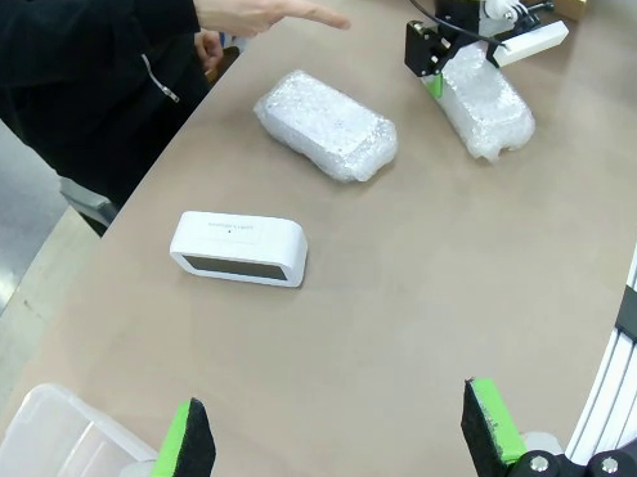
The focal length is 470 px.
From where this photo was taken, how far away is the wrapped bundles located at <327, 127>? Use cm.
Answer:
50.6
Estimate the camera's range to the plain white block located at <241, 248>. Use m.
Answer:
0.449
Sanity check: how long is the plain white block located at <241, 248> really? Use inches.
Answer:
5.5
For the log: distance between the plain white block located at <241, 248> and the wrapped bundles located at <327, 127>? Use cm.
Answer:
17.3
